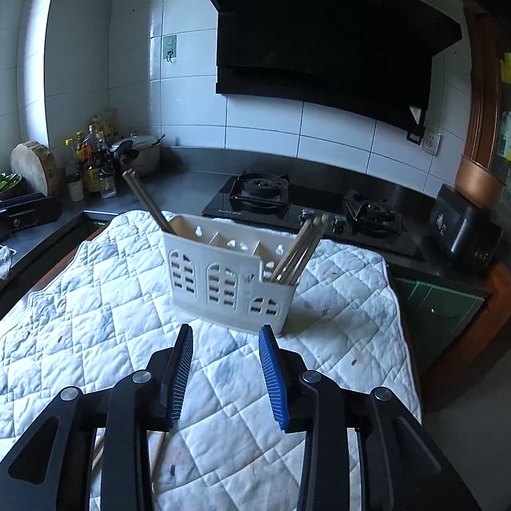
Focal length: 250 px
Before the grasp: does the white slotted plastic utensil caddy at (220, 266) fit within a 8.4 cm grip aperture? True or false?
false
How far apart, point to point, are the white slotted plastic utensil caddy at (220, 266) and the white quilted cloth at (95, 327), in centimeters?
24 cm
